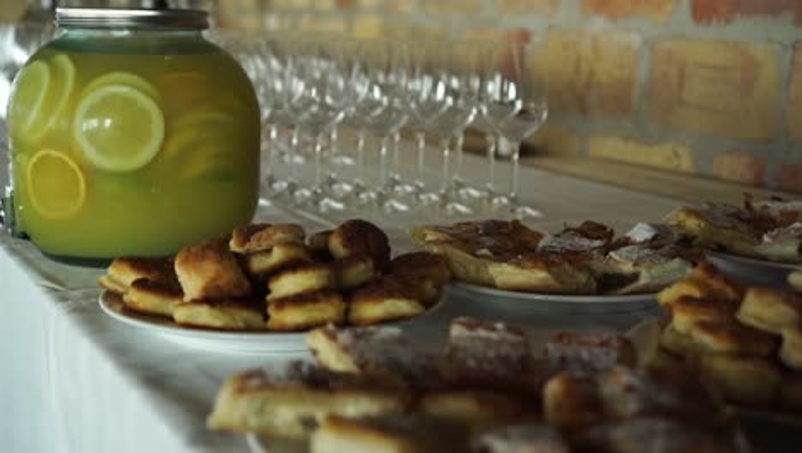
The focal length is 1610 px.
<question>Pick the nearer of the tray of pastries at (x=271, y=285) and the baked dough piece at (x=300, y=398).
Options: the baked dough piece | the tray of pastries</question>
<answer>the baked dough piece</answer>
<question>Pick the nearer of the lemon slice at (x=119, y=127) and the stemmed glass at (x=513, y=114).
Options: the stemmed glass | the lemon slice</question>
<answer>the lemon slice</answer>
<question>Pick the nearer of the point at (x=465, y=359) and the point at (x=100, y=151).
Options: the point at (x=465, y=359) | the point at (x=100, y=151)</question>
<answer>the point at (x=465, y=359)</answer>
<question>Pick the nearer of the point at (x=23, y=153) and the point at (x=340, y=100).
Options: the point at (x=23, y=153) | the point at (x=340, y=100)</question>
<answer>the point at (x=23, y=153)</answer>
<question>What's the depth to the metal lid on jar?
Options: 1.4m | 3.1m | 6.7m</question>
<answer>1.4m</answer>
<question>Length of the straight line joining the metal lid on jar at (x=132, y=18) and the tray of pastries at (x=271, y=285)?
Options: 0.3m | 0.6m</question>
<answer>0.3m</answer>
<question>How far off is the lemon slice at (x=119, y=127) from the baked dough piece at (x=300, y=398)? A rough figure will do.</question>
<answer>0.5m.</answer>
